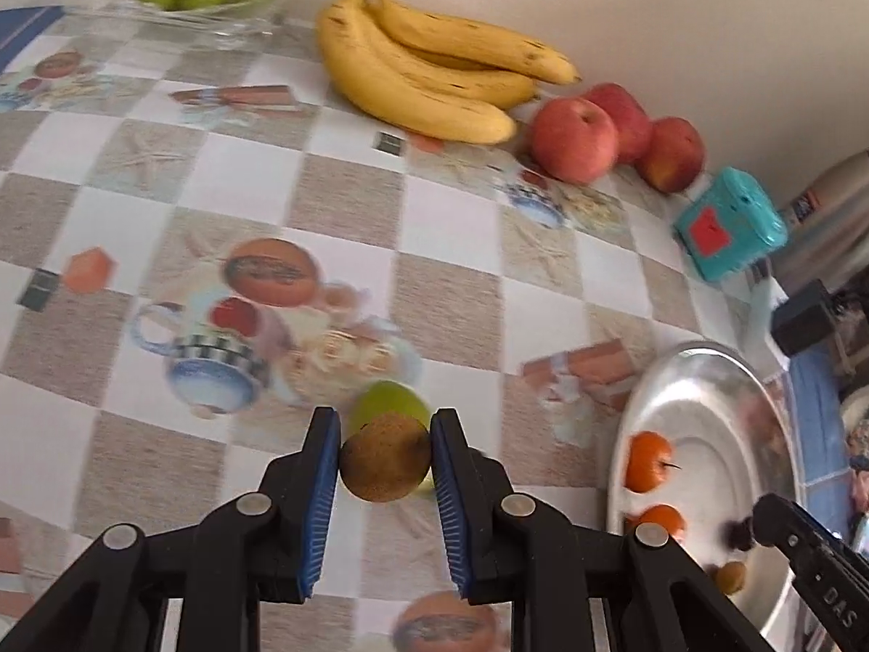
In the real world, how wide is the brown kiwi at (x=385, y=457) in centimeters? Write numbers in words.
Three centimetres.
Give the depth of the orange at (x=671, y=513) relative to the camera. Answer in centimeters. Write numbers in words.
Nineteen centimetres.
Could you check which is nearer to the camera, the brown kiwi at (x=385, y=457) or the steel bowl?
The brown kiwi.
